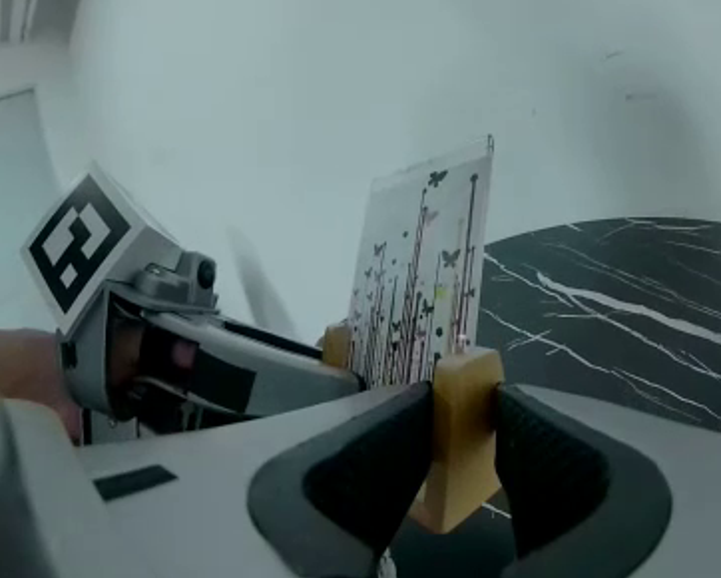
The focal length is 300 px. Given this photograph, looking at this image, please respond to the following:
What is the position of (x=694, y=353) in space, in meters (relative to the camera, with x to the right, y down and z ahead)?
(0.279, 0.073, 0.158)

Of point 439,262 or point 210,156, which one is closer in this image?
point 439,262

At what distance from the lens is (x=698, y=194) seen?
0.27 meters

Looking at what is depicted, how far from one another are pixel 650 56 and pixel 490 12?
0.918ft

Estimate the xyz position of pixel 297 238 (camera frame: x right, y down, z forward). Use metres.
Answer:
(-0.189, -0.147, 0.924)

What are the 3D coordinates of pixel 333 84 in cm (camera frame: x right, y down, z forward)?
(-8.6, -44.4, 60.0)

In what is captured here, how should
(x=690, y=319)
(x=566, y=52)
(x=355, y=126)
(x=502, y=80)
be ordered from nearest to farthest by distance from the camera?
1. (x=690, y=319)
2. (x=566, y=52)
3. (x=502, y=80)
4. (x=355, y=126)

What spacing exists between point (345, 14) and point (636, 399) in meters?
0.79

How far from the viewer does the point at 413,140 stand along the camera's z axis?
558 mm

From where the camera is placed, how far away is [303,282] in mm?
1018

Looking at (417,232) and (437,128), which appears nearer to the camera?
(417,232)

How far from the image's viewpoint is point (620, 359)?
0.687 feet

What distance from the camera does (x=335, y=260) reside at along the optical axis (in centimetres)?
87.2

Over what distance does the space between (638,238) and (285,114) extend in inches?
32.66

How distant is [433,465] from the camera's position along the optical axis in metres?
0.11

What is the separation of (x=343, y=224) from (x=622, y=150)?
65.3cm

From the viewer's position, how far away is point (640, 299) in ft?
0.79

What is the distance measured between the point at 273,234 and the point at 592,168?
2.967 feet

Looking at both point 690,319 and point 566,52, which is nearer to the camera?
point 690,319

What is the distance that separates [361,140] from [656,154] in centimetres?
59.2

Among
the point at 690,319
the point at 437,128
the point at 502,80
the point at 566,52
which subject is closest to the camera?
the point at 690,319

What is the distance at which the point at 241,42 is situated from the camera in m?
0.70

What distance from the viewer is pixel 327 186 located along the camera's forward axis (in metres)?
0.76
